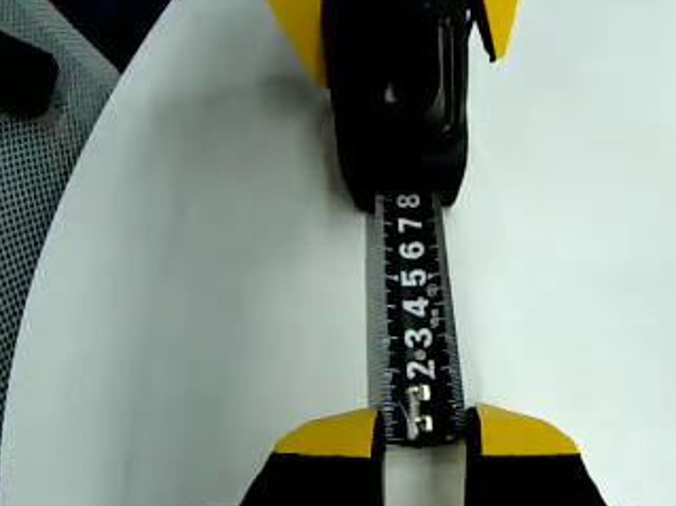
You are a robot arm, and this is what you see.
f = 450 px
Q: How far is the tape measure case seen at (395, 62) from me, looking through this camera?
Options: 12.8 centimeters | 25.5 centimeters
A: 12.8 centimeters
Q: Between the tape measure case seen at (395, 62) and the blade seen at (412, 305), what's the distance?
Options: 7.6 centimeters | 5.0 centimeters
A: 7.6 centimeters
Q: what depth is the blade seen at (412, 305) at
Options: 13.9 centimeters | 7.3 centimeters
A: 13.9 centimeters
